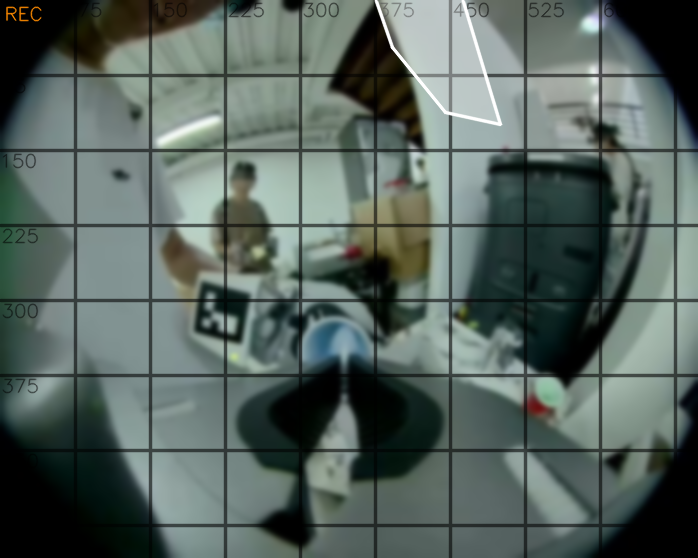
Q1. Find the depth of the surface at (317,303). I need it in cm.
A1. Along the camera's viewing axis, the surface at (317,303) is 17.0 centimetres out.

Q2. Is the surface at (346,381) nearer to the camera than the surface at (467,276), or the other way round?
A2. Between the surface at (467,276) and the surface at (346,381), the one more in the foreground is the surface at (346,381).

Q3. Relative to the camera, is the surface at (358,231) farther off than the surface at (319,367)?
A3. yes

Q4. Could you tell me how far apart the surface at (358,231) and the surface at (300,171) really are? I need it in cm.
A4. The distance from the surface at (358,231) to the surface at (300,171) is 251.6 centimetres.

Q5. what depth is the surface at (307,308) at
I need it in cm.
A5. Seen from the camera, the surface at (307,308) lies at a depth of 16.9 centimetres.

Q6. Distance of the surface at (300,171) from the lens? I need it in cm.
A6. The surface at (300,171) appears at a camera distance of 277.9 centimetres.

